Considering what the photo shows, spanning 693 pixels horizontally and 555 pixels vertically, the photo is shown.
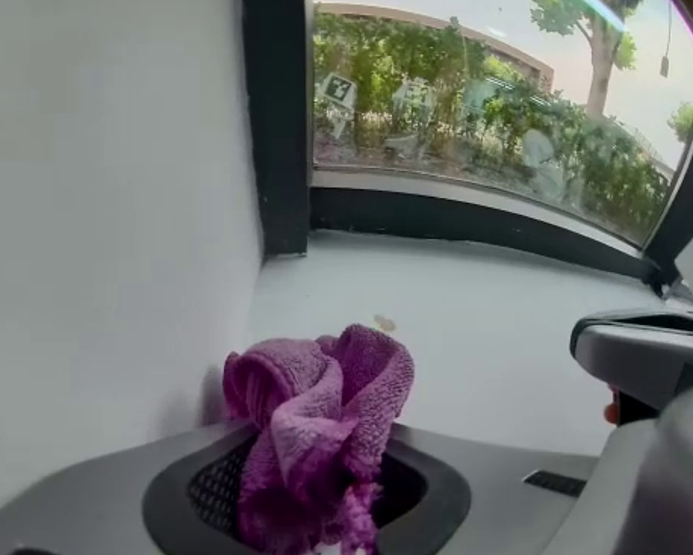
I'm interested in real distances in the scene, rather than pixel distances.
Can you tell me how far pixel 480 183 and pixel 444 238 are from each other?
0.425 ft

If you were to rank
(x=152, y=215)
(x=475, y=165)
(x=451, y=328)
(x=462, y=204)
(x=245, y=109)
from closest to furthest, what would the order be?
(x=152, y=215)
(x=245, y=109)
(x=451, y=328)
(x=462, y=204)
(x=475, y=165)

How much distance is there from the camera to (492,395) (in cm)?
14.2

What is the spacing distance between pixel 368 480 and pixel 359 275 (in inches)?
6.62

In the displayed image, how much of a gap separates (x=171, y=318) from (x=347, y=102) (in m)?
0.30

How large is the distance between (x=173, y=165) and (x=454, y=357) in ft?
0.67

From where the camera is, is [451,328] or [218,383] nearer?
[218,383]

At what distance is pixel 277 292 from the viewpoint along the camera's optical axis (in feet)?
0.61

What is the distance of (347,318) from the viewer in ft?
0.58

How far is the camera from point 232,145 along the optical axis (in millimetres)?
124

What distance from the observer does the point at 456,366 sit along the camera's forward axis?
157 mm

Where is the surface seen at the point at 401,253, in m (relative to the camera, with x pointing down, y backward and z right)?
(-0.026, -0.250, 0.060)

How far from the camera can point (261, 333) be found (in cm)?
15.5

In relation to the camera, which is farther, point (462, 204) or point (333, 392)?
point (462, 204)

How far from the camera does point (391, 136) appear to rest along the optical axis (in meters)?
0.29

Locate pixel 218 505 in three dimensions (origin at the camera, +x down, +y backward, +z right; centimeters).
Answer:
(8.4, -5.0, -4.3)

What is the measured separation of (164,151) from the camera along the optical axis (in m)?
0.06

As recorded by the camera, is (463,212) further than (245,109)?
Yes

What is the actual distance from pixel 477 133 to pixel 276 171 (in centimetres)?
29.2

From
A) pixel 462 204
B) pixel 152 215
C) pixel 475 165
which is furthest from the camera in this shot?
pixel 475 165

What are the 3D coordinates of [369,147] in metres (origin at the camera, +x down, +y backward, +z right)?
(-0.172, -0.291, 0.035)

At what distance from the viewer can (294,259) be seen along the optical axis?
22.1cm

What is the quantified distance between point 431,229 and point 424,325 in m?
0.14
